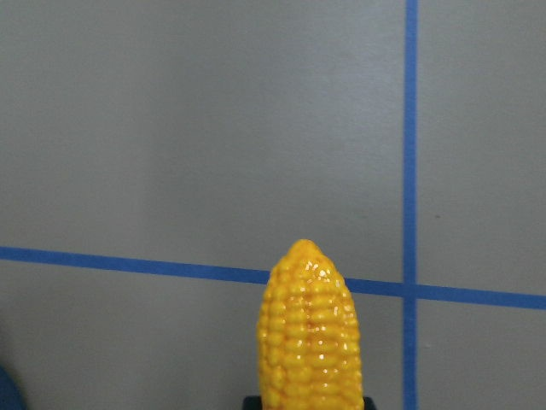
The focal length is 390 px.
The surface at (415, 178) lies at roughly 31.7 cm from the camera.
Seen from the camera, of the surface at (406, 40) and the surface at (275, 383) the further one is the surface at (406, 40).
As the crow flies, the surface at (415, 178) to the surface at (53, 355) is 32.1 cm.
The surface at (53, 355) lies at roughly 31.1 cm from the camera.
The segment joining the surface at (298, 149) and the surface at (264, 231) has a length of 7.3 cm.
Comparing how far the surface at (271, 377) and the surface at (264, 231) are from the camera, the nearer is the surface at (271, 377).
